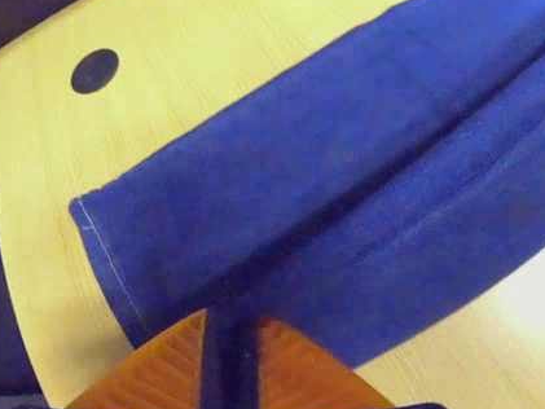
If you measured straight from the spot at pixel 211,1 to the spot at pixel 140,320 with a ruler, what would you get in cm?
Approximately 29.7 cm

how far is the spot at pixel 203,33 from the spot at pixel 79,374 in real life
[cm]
Approximately 31.9 cm

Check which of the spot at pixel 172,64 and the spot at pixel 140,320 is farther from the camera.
The spot at pixel 172,64

